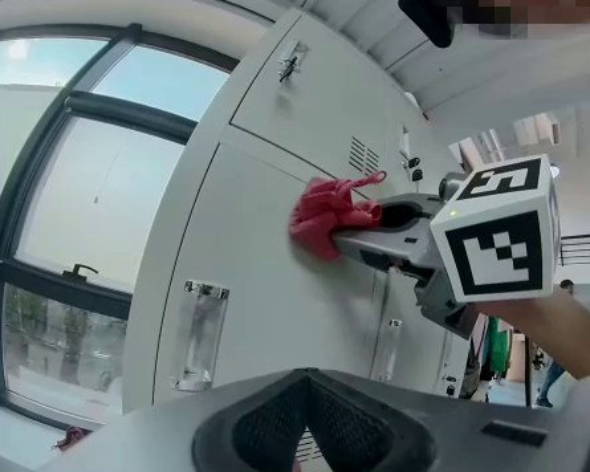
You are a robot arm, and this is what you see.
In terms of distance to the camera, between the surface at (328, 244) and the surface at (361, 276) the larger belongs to the surface at (361, 276).
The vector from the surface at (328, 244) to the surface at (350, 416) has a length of 18.0 cm.
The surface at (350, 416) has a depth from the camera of 5.8 cm.
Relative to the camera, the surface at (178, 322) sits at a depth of 15.8 cm.
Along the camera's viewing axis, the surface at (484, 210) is 8.0 cm out.
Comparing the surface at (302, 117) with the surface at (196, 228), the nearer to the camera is the surface at (196, 228).
